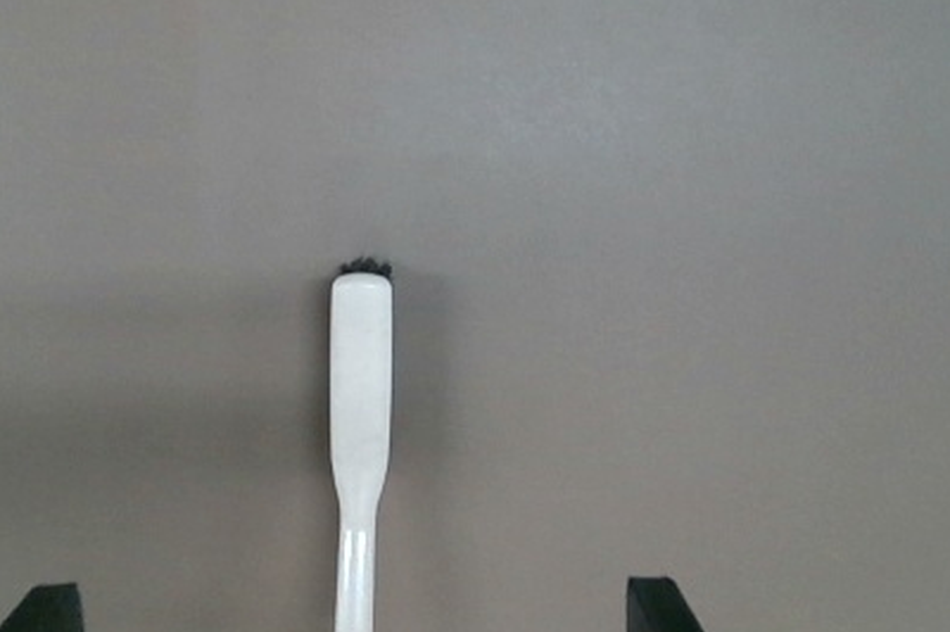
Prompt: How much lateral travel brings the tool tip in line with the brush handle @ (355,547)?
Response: Left: 0.025 meters.

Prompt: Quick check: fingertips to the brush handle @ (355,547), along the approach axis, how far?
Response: About 0.403 meters.

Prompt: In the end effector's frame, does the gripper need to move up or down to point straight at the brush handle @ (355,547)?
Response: Down.

